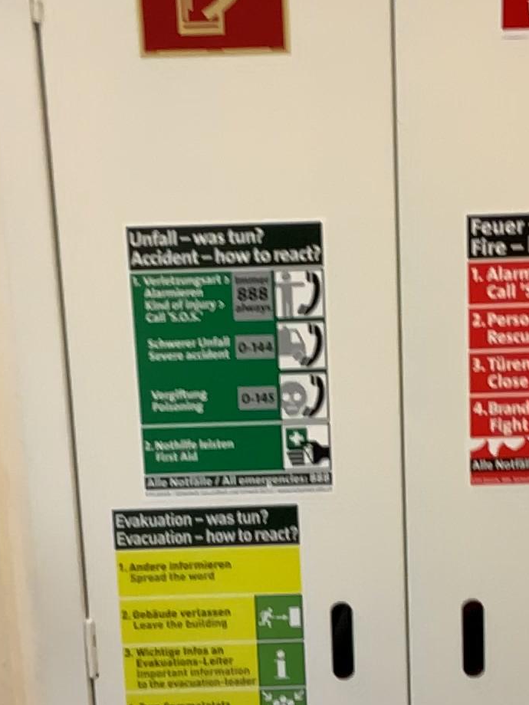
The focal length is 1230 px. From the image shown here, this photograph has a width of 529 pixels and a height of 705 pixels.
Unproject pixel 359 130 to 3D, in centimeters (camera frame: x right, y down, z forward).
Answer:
(10, -22, 123)

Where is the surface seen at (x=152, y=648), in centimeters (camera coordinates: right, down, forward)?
(-12, 32, 135)

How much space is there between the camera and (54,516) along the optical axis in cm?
133

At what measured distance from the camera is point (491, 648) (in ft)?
4.31

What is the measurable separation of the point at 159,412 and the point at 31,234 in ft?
0.73

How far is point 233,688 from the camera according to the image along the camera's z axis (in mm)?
1348

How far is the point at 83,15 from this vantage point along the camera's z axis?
1232 millimetres

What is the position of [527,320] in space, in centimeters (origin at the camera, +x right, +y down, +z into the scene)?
(27, -3, 125)

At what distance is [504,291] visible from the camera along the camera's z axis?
4.09 feet

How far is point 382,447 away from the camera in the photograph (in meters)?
1.28

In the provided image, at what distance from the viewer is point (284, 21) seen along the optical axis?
1.22 meters

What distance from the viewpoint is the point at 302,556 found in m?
1.31

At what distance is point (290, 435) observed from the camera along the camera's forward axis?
129 centimetres
